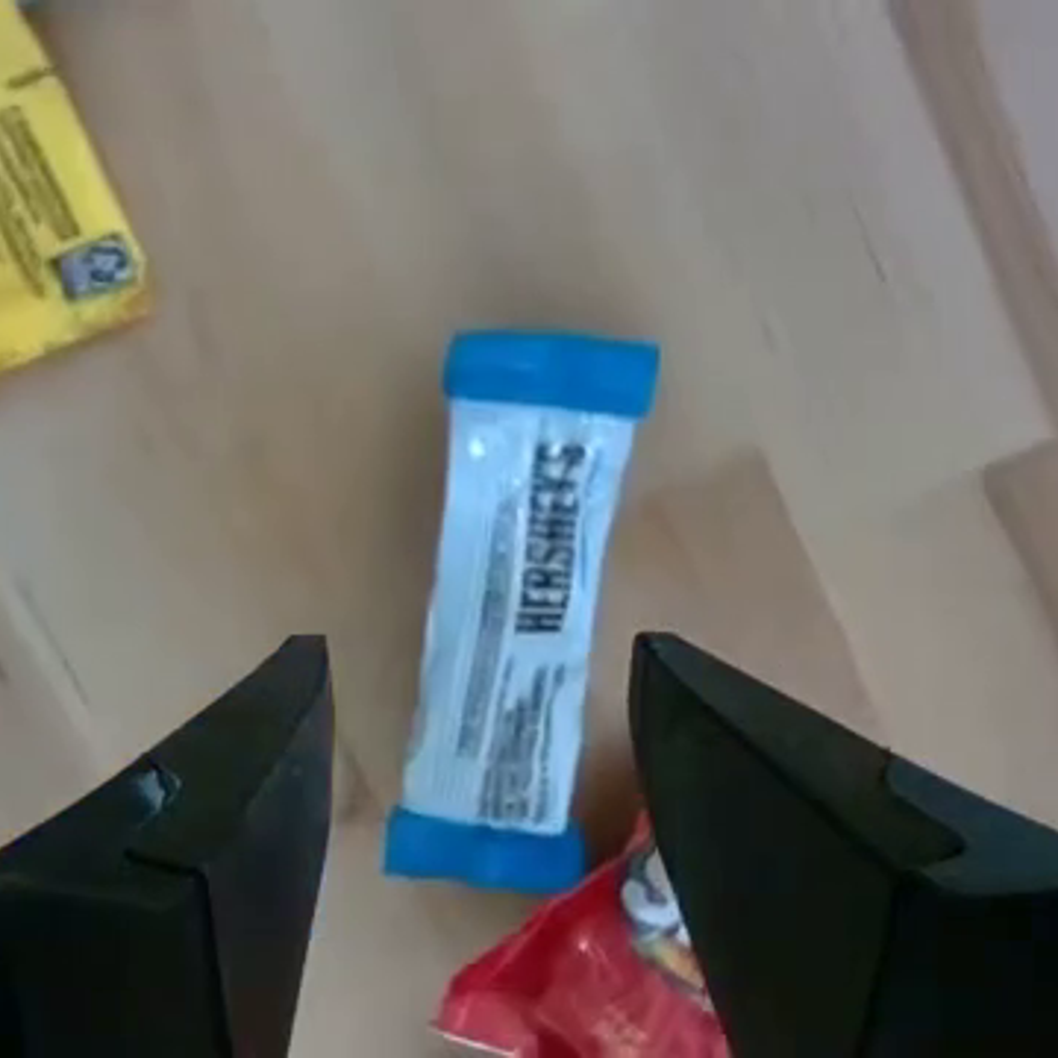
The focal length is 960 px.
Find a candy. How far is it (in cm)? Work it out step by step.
Pixel: (524, 606)
Edges: (485, 884), (555, 336)
Size in pixels = sqrt((555 - 485)^2 + (884 - 336)^2) = 552 px
Physical size ≈ 9.2 cm
Depth = focal length * physical size / size in pixels = 960 * 9.2 / 552 = 16.0 cm
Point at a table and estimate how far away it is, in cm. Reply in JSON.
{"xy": [862, 268], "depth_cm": 15.3}
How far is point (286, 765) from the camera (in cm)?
7.5
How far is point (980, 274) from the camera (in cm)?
15.2
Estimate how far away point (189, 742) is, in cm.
7.7
